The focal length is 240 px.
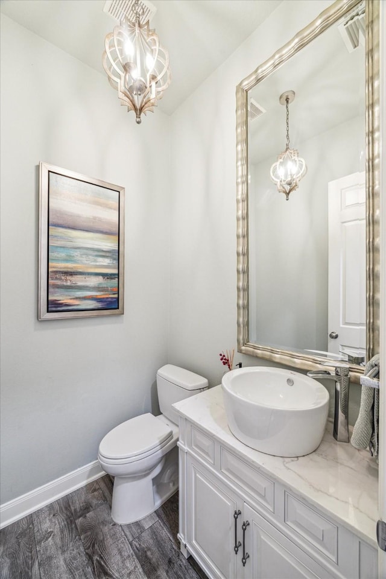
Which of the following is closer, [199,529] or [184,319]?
[199,529]

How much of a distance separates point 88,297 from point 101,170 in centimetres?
89

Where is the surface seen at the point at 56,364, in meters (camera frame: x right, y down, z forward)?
(-0.86, 0.47, 1.53)

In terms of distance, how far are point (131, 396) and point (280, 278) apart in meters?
1.40

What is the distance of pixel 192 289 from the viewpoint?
1869 millimetres

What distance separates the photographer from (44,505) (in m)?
1.47

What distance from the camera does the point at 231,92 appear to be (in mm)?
1551

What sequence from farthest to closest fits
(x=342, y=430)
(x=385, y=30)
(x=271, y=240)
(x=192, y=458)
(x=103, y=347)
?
(x=103, y=347) → (x=271, y=240) → (x=192, y=458) → (x=342, y=430) → (x=385, y=30)

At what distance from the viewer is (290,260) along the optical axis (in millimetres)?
1289

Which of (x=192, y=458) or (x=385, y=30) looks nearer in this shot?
(x=385, y=30)

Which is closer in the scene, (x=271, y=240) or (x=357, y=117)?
(x=357, y=117)

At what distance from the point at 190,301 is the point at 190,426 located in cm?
93

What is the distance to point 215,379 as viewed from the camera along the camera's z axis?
65.8 inches

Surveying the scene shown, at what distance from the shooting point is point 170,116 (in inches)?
81.7

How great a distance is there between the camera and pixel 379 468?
1.64 ft

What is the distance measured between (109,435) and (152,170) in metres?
1.94

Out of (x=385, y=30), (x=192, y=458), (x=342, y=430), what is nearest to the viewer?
(x=385, y=30)

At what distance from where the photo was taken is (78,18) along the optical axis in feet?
4.49

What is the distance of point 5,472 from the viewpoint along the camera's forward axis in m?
1.36

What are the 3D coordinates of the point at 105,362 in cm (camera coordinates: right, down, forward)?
(-62, 52, 173)

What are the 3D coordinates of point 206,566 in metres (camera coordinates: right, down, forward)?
(0.06, 1.21, 1.06)

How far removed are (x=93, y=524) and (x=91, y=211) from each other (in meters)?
1.87

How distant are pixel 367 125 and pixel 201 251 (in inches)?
43.6
